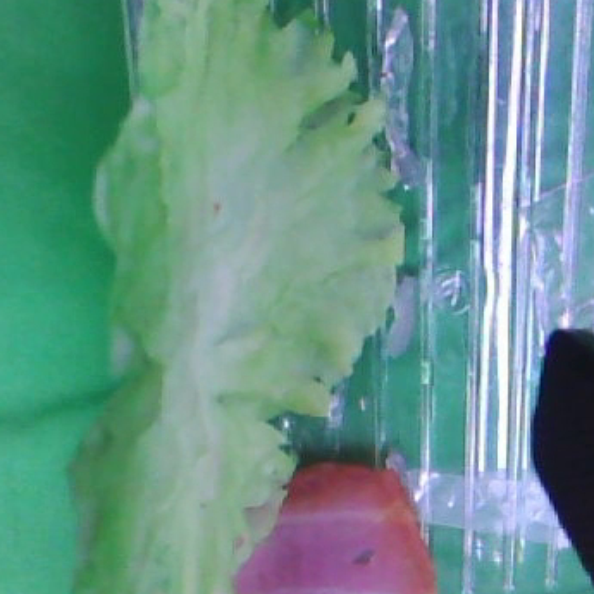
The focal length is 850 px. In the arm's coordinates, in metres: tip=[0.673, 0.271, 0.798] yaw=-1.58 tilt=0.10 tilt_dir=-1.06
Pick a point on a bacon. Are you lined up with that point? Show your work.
Bacon: at (343, 558)
Spot straight below the gripper: (177, 296)
Gap right in the picture ≈ 0.042 m
Gap up in the picture ≈ -0.081 m
Picture right, in the arm's axes = (cos(yaw), sin(yaw)) = (cos(-1.58), sin(-1.58)) = (-0.009, -1.000)
Picture up, in the arm's axes = (-sin(yaw), cos(yaw)) = (1.000, -0.009)
Move = gap right * picture right + gap up * picture up = 0.042 * (-0.009, -1.000) + (-0.081) * (1.000, -0.009) = (-0.081, -0.041) m
Goal = tip + move = (0.673, 0.271) + (-0.081, -0.041) = (0.592, 0.230) m
Length of the move = sqrt((-0.081)^2 + (-0.041)^2) = 0.091 m
Lined up (within 0.02 m)? 0.091 >= 0.02, so no
